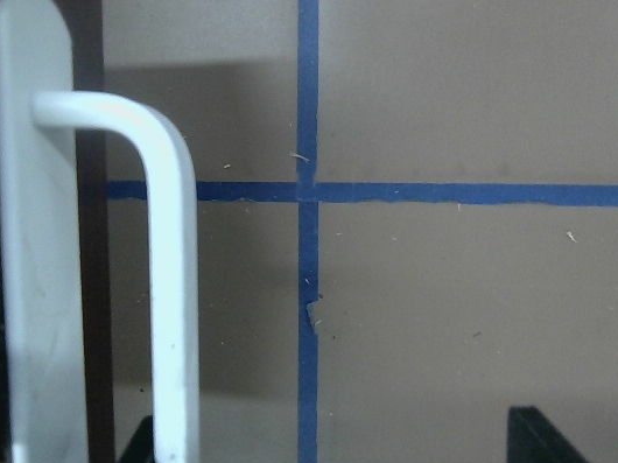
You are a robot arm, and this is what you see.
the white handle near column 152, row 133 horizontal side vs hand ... left
